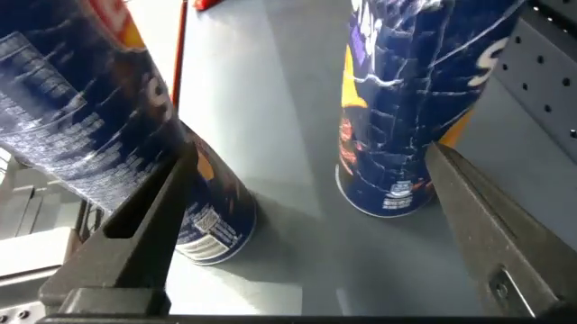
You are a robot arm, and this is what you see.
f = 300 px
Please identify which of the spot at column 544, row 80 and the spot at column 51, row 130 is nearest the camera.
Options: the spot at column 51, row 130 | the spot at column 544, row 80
the spot at column 51, row 130
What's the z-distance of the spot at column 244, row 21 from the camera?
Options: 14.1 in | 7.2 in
14.1 in
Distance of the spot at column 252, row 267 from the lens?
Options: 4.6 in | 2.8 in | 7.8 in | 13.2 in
7.8 in
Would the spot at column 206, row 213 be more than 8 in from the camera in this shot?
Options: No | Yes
No
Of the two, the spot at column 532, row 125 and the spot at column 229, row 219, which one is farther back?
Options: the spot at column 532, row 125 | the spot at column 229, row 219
the spot at column 532, row 125
